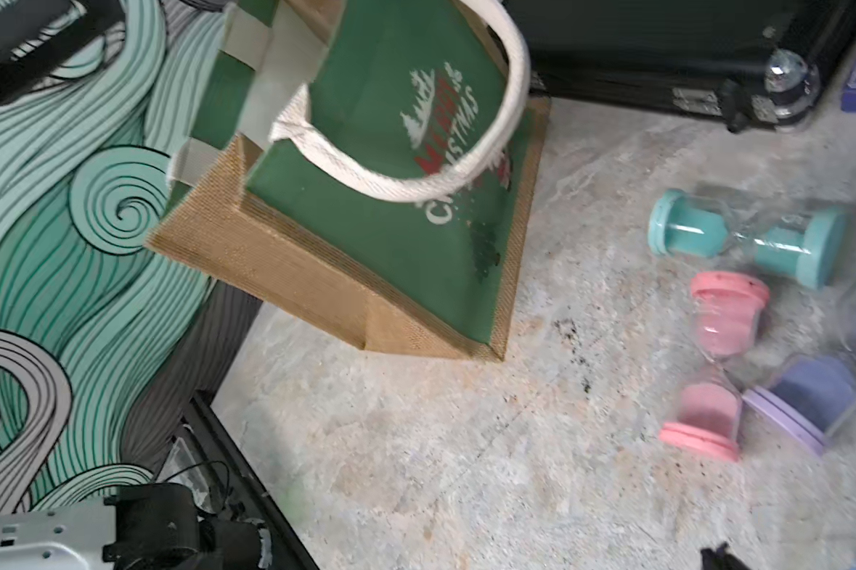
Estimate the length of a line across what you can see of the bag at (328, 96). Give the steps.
True span ~ 28.7 cm
Endpoints: (213, 58), (537, 165)
Span in pixels = sqrt((537 - 213)**2 + (165 - 58)**2) = 341 px
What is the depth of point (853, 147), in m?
0.312
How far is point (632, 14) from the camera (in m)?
0.378
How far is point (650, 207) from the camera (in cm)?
38.4
